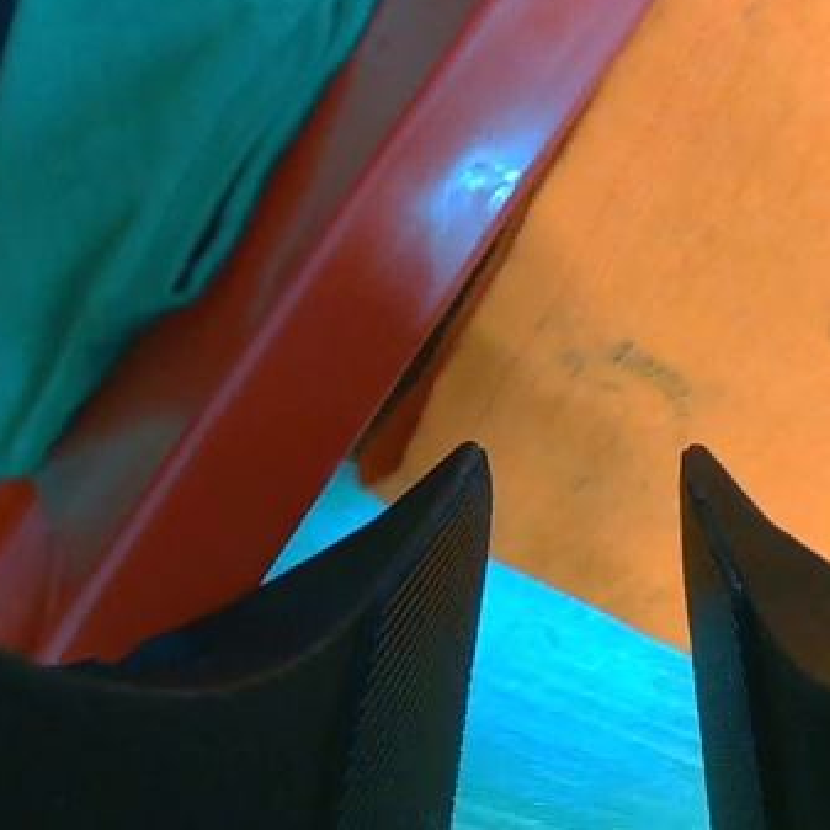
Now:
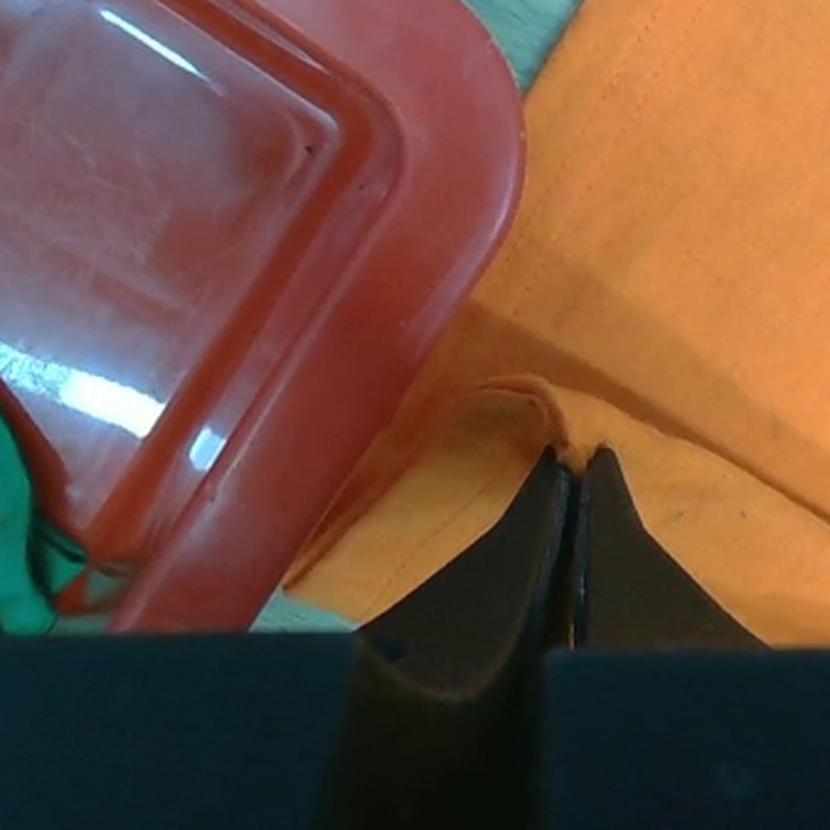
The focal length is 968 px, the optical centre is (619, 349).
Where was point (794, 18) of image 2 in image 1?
out of view
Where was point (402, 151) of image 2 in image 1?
out of view
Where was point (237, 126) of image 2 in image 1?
out of view
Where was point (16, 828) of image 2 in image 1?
on the gripper
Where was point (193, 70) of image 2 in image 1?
out of view
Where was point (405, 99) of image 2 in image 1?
out of view
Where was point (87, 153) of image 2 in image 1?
out of view
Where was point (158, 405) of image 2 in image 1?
out of view
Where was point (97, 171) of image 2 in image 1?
out of view
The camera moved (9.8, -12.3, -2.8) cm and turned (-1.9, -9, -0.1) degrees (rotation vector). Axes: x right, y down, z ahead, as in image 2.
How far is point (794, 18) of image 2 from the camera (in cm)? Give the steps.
Match in image 1: out of view, so can't triangulate
Depth ≈ 19.1 cm
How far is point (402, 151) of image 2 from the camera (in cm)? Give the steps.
Match in image 1: out of view, so can't triangulate
Depth ≈ 10.1 cm
